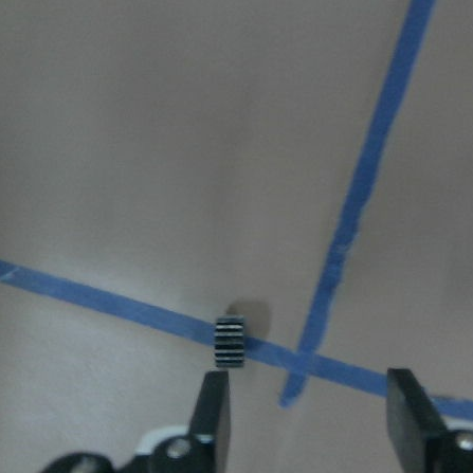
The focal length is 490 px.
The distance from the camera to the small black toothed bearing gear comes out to 21.6 cm.
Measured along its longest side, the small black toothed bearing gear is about 2.3 cm.
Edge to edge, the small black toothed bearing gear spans 1.3 cm.
